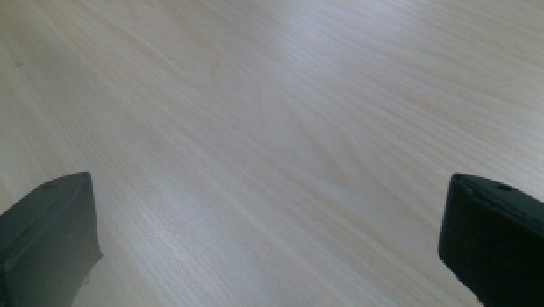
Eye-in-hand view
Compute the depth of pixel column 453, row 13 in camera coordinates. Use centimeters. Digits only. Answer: 31.2
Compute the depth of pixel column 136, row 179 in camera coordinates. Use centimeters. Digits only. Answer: 18.7
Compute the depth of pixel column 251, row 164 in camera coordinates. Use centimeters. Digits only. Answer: 20.0
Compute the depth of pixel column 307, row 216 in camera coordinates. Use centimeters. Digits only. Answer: 18.3
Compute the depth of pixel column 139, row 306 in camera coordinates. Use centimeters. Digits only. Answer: 14.8
